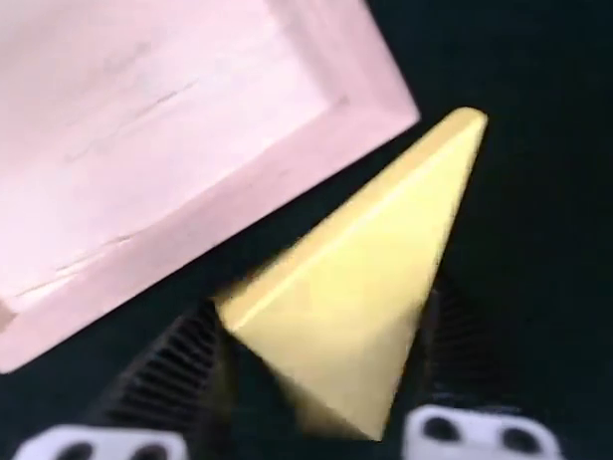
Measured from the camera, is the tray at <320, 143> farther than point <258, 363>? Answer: Nope.
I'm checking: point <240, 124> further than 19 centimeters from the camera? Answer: Nope.
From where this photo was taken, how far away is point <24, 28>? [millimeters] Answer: 89
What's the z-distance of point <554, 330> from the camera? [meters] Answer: 0.127
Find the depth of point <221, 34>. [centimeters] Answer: 9.0
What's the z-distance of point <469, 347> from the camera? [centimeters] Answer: 9.6
